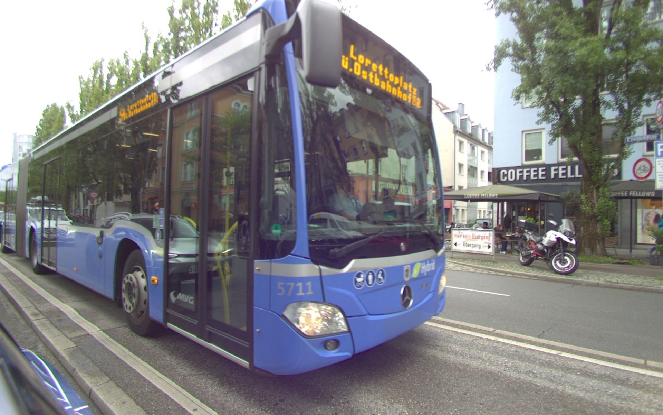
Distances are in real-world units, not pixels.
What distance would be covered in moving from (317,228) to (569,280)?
8377 mm

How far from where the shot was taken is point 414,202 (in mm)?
4151

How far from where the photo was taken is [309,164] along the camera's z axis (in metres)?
5.11

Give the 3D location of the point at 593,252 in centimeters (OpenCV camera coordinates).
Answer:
(952, 161, 1230)

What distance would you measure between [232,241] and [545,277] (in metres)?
7.93

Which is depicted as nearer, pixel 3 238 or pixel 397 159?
pixel 397 159

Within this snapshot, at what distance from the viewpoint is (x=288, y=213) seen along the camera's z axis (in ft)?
8.01

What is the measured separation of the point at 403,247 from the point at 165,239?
2560mm

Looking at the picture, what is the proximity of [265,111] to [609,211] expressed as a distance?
1422cm

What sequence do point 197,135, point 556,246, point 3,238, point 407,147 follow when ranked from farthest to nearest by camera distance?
point 3,238
point 556,246
point 197,135
point 407,147

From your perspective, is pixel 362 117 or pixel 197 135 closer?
pixel 362 117

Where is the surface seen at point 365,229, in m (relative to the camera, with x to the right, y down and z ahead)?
(0.34, 0.20, 3.02)

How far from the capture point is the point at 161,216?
3452 millimetres

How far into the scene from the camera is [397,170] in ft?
14.3

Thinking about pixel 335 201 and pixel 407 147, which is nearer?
pixel 407 147

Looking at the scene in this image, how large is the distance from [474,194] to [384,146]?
40.2 feet

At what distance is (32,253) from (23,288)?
153cm

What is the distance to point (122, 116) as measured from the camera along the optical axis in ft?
13.7

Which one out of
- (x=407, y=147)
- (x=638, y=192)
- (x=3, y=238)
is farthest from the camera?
(x=638, y=192)

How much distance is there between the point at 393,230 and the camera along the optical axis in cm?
356

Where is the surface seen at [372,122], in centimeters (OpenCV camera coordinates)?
(49, -87, 370)

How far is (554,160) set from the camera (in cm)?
1835

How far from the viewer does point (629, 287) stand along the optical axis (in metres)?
7.64
